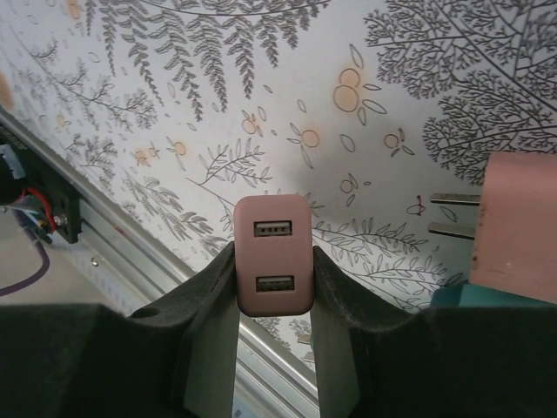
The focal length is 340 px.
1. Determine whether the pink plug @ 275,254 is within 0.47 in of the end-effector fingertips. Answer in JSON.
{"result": false}
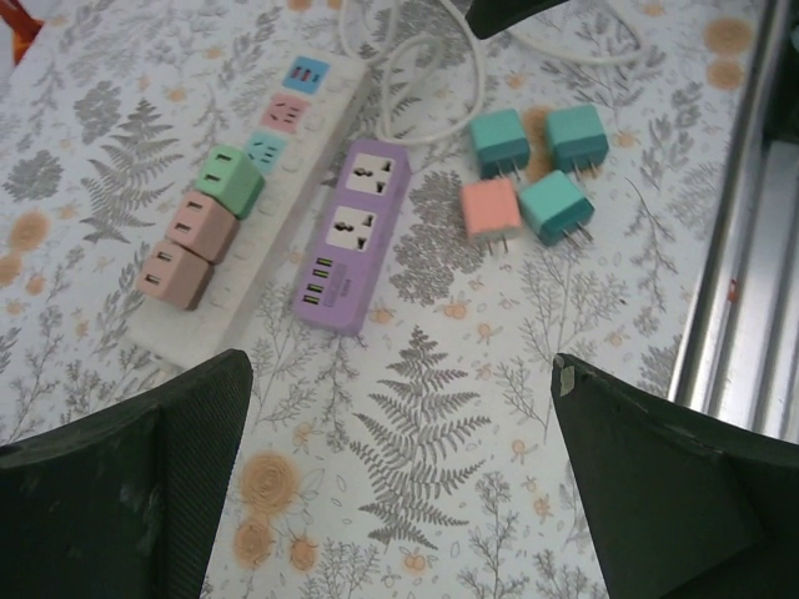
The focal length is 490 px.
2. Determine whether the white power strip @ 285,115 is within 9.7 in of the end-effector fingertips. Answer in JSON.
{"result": false}
